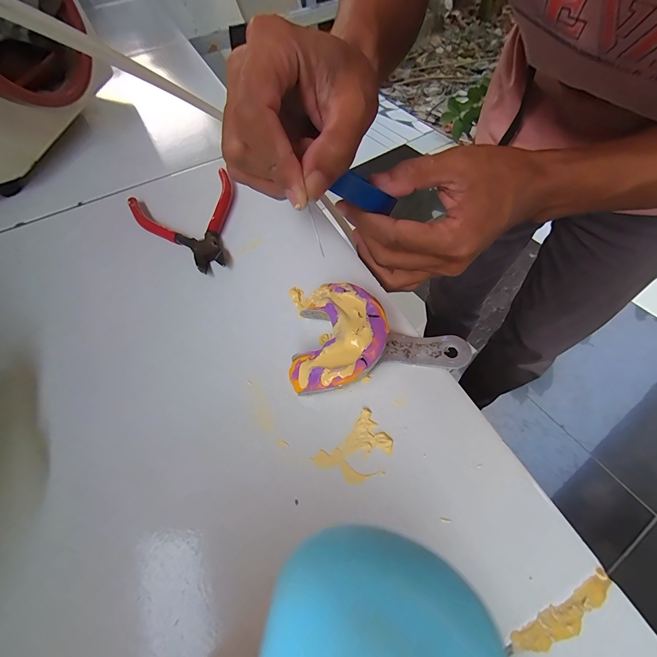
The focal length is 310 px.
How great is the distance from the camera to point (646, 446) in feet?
2.944

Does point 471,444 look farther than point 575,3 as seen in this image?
No

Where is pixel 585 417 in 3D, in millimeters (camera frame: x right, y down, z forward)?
(786, 271, 938)

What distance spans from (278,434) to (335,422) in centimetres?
3.1

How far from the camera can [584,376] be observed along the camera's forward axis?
0.996 meters

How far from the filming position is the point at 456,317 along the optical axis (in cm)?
71.4

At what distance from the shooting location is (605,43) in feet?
0.659

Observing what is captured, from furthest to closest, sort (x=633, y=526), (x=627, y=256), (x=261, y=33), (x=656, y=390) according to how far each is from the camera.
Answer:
(x=656, y=390) > (x=633, y=526) > (x=627, y=256) > (x=261, y=33)

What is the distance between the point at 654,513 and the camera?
0.781 meters

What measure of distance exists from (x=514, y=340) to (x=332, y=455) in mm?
611

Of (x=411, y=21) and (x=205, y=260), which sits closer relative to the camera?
(x=205, y=260)

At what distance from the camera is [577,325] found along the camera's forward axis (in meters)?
0.512

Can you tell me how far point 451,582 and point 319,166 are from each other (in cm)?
19.6

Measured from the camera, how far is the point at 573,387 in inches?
38.39

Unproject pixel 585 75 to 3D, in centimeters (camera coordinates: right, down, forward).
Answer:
(20.4, -20.1, 24.4)

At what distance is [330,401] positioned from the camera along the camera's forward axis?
169mm

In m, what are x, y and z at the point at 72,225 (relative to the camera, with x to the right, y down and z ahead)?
(-0.241, -0.097, 0.288)

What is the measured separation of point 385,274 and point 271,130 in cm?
13.1

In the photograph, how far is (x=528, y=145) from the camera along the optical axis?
1.297 ft

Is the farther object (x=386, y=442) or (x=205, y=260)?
(x=205, y=260)

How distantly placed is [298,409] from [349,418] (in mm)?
28

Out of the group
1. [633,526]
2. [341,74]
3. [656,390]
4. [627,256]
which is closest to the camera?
[341,74]

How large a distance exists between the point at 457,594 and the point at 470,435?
65mm
